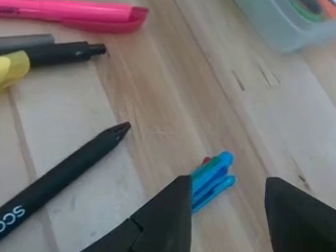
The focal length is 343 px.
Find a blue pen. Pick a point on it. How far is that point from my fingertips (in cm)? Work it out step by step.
Where the fingertips would meet: at (231, 189), depth ≈ 10.9 cm
Blue pen: at (212, 180), depth ≈ 17.4 cm
Ahead = object depth - fingertip depth = 17.4 - 10.9 = 6.5 cm
Right of the fingertips ≈ -0.3 cm
Down from the fingertips ≈ 0.7 cm
Straight-line distance = √(ahead² + right² + down²) = √(6.5² + (-0.3)² + 0.7²) = 6.5 cm
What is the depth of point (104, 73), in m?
0.189
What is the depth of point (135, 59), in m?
0.204
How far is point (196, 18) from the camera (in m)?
0.248
